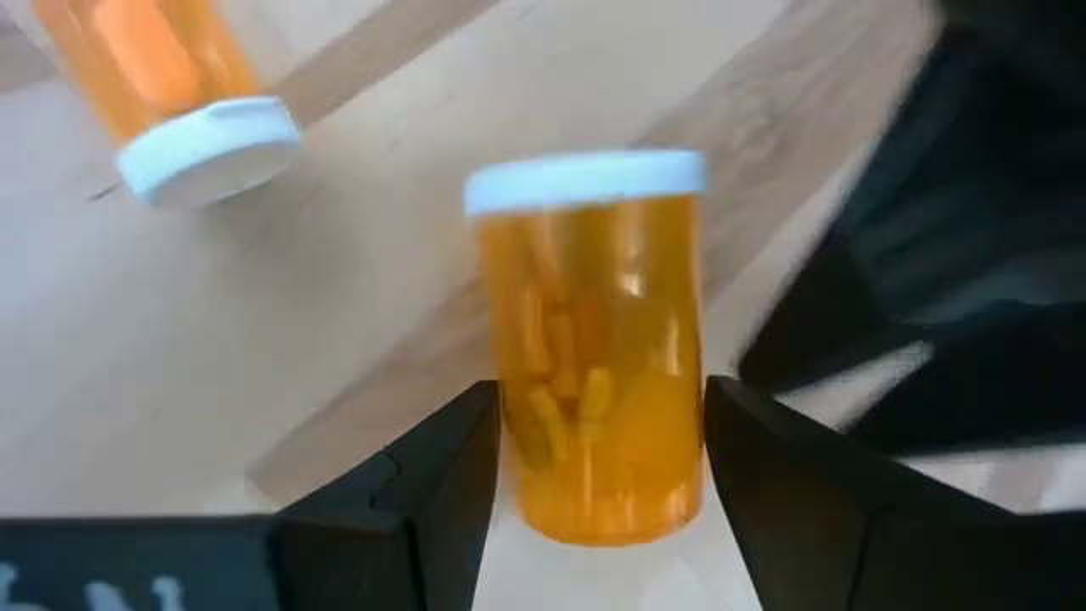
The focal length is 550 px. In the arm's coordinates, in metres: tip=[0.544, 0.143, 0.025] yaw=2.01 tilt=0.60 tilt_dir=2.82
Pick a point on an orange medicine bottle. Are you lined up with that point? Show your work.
Orange medicine bottle: pixel (593, 355)
Spot straight below the gripper: (607, 399)
Gap right in the image ≈ -0.011 m
Gap up in the image ≈ 0.010 m
Image right, in the arm's axes = (cos(yaw), sin(yaw)) = (cos(2.01), sin(2.01)) = (-0.425, 0.905)
Image up, in the arm's axes = (-sin(yaw), cos(yaw)) = (-0.905, -0.425)
Move = gap right × image right + gap up × image up = -0.011 × (-0.425, 0.905) + 0.010 × (-0.905, -0.425) = (-0.004, -0.014) m
Target = tip + move = (0.544, 0.143) + (-0.004, -0.014) = (0.540, 0.129) m
Distance to move = √((-0.004)² + (-0.014)²) = 0.015 m
Lined up (within 0.02 m)? 0.015 < 0.02, so yes
